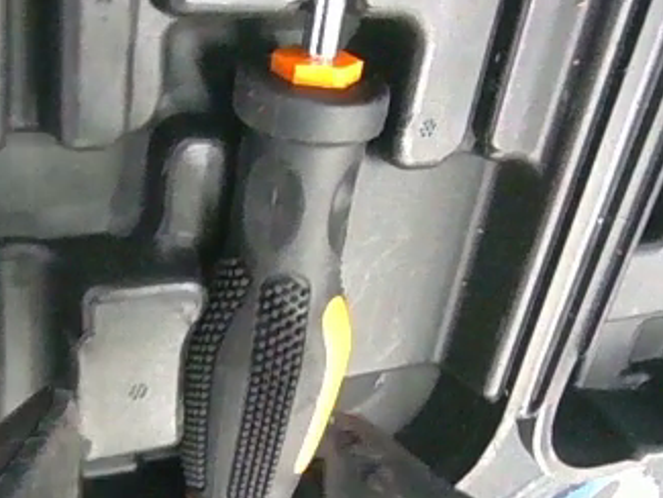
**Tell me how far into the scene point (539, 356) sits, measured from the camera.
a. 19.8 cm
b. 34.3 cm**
a. 19.8 cm

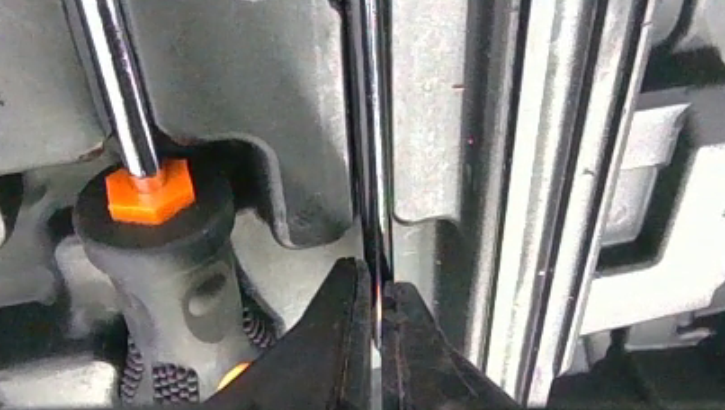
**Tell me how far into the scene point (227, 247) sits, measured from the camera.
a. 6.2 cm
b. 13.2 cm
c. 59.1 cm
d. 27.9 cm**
b. 13.2 cm

